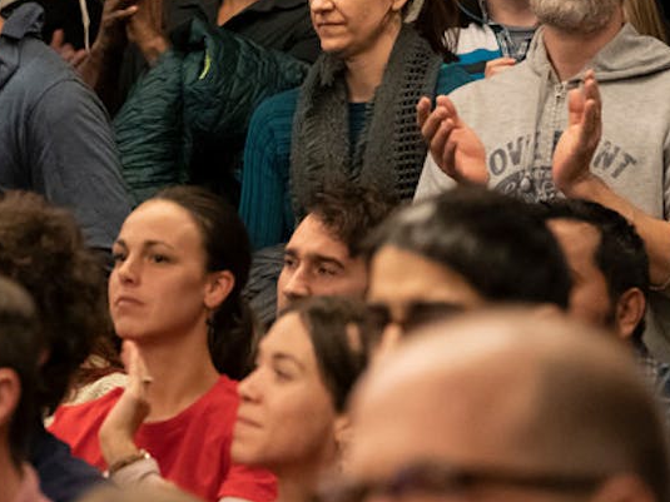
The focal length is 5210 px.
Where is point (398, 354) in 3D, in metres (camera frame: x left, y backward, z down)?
(-0.04, -3.62, 0.07)

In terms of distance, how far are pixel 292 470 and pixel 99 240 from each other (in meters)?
2.46

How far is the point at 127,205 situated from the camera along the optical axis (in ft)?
31.3

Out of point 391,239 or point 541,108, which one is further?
point 541,108

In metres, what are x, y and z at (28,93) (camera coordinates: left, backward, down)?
(0.56, -9.55, -0.29)

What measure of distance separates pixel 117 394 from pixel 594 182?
852mm

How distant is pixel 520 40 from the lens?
10.5 metres

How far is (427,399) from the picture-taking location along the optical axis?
3.49 meters

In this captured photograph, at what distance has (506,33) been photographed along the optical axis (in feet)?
34.5

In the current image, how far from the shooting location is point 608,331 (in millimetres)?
7312

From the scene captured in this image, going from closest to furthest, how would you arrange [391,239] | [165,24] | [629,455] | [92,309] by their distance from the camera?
[629,455]
[391,239]
[92,309]
[165,24]

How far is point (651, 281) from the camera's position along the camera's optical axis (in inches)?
328

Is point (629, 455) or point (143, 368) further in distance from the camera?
point (143, 368)

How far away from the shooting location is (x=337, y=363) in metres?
6.94

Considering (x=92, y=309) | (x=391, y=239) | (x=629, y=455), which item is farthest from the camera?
(x=92, y=309)

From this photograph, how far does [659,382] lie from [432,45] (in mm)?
2800

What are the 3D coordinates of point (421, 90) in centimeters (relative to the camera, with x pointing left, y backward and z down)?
(-16, -975, -30)

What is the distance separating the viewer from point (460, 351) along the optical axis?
351cm

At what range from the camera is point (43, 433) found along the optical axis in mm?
6938

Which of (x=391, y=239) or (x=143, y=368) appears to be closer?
(x=391, y=239)

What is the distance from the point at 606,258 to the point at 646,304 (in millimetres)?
915

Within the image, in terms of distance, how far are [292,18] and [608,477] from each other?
791cm

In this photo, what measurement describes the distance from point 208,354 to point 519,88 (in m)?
0.86
